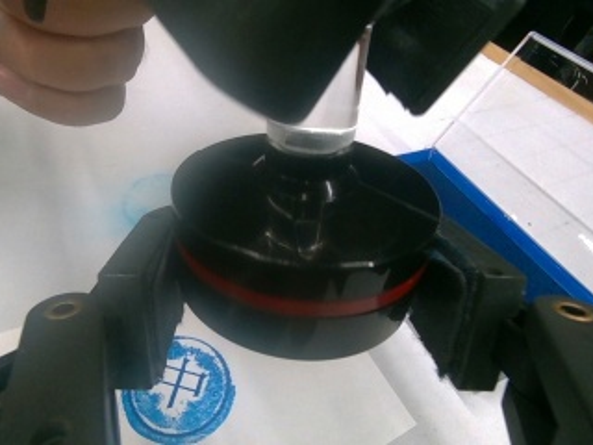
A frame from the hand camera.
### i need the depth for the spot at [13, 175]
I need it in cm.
The depth is 20.7 centimeters.

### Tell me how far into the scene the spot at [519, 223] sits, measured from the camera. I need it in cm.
Maybe 27.0 centimeters.

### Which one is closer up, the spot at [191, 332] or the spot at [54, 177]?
The spot at [191, 332] is the nearer one.

